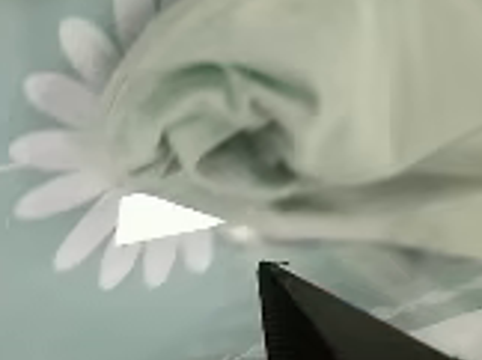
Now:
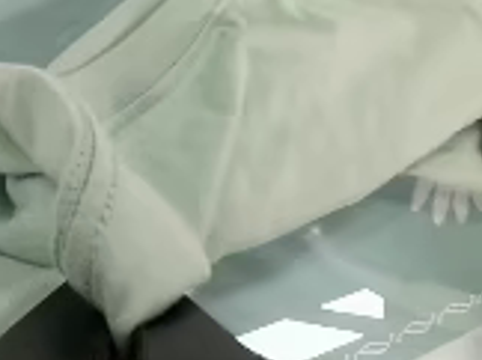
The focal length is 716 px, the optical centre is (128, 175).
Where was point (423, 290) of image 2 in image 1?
out of view
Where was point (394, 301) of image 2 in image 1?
out of view
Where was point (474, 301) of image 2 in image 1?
out of view
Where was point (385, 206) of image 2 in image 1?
out of view
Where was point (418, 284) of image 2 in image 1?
out of view
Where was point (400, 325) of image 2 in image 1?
out of view
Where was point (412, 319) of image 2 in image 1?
out of view
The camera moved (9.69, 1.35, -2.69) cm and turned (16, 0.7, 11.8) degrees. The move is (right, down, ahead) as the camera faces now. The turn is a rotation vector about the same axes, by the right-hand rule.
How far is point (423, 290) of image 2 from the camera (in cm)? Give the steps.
Match in image 1: out of view, so can't triangulate
Depth: about 41.4 cm
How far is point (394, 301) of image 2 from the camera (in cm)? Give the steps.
Match in image 1: out of view, so can't triangulate
Depth: about 40.2 cm
